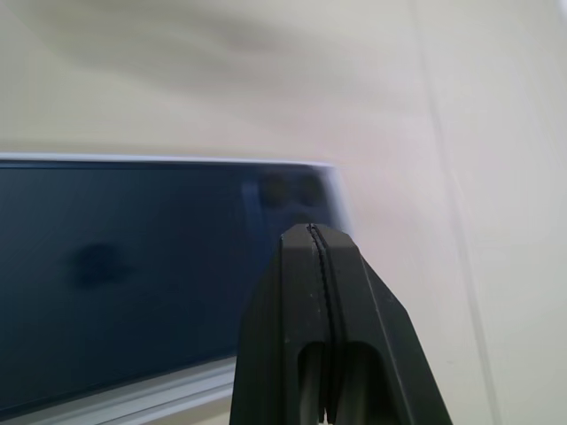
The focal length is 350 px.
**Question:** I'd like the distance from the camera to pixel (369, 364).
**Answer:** I'd say 5.8 cm.

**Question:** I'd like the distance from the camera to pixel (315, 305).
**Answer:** I'd say 6.3 cm.

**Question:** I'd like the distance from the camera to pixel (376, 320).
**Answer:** I'd say 6.2 cm.

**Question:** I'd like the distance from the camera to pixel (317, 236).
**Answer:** I'd say 8.2 cm.

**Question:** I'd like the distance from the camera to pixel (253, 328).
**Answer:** I'd say 6.3 cm.

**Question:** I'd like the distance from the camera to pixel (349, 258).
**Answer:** I'd say 7.3 cm.

